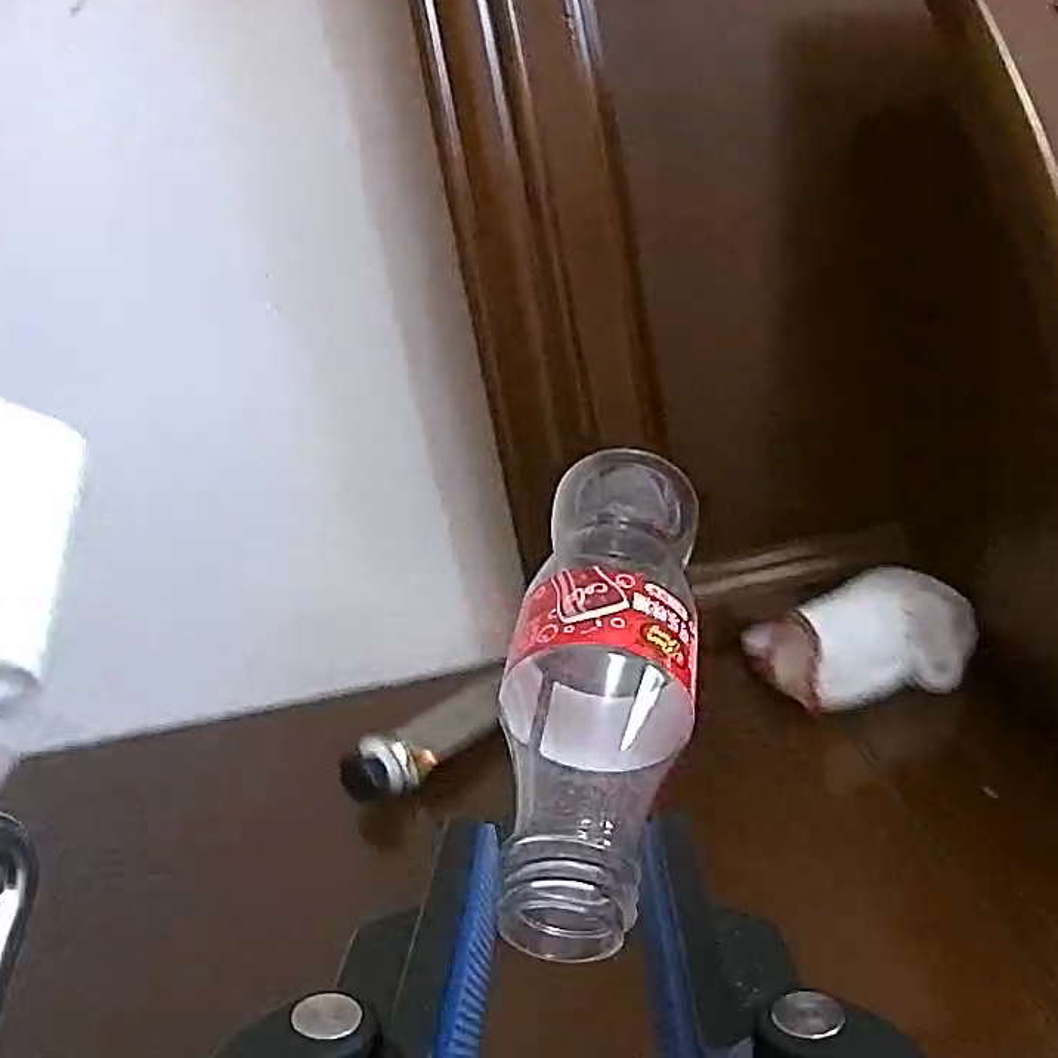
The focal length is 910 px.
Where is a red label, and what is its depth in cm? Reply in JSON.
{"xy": [597, 650], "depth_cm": 13.6}
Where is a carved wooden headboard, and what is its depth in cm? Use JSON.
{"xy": [1017, 133], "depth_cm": 23.0}
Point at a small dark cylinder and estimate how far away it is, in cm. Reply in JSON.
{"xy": [413, 761], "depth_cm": 32.6}
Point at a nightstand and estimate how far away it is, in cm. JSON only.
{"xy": [869, 874], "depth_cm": 24.4}
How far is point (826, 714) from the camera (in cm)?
32.5
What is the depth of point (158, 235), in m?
0.338
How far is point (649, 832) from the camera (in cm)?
12.1
